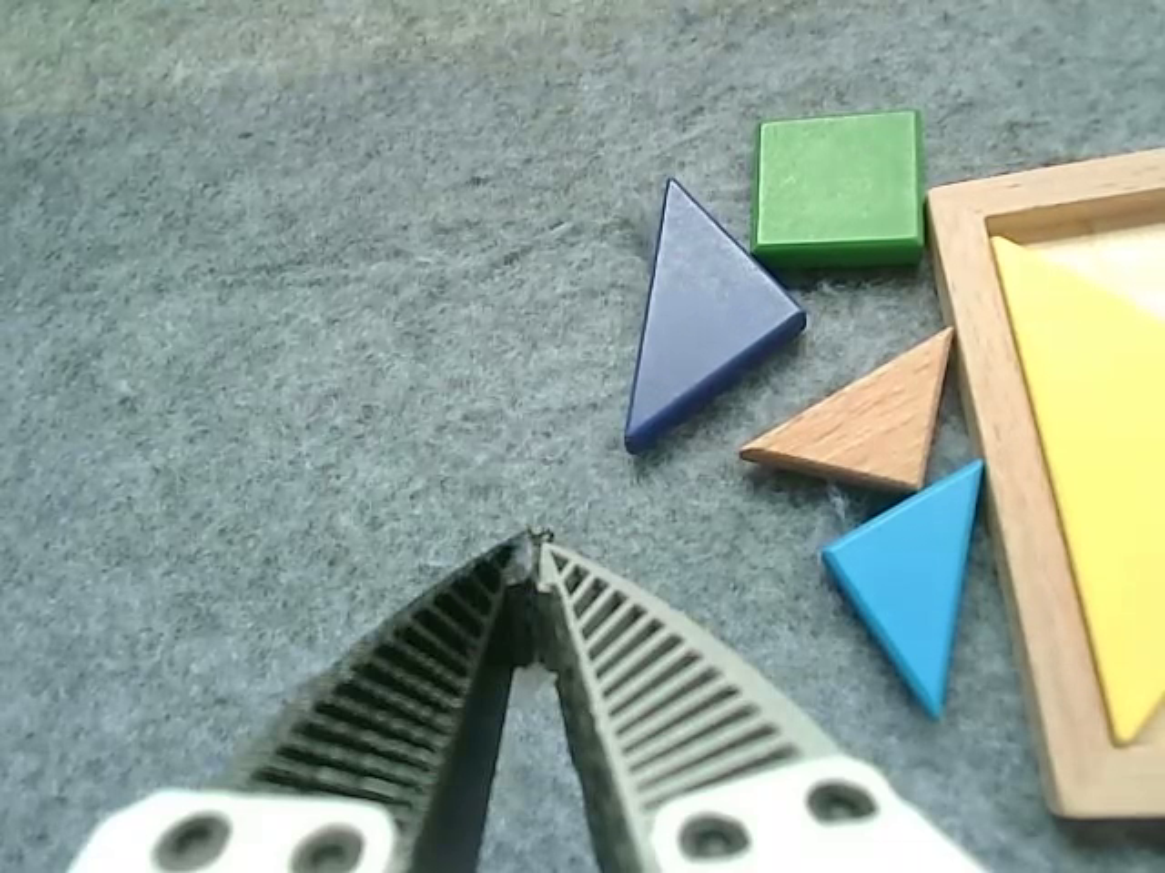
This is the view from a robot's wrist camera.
How about the green square at <838, 182>, does it exceed 1.6 cm across? Yes or no? -> yes
Can you tell me which is farther away, the blue triangle at <914, 570> or the purple triangle at <701, 315>? -> the purple triangle
Say how far the wood-coloured triangle at <865, 431> is from the blue triangle at <914, 570>. Use cm. -> 2.7 cm
